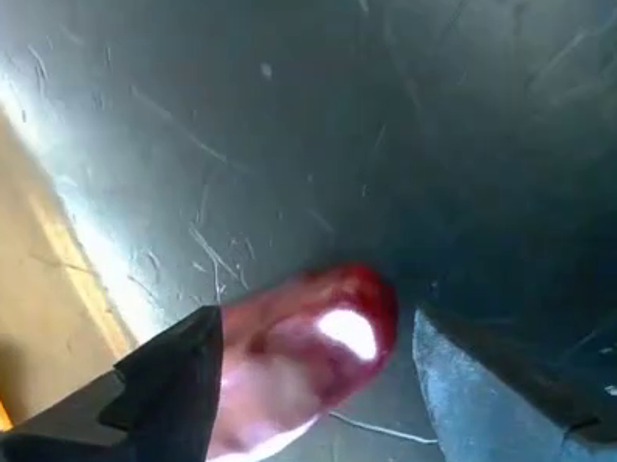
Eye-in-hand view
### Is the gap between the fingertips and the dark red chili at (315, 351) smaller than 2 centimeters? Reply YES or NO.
YES.

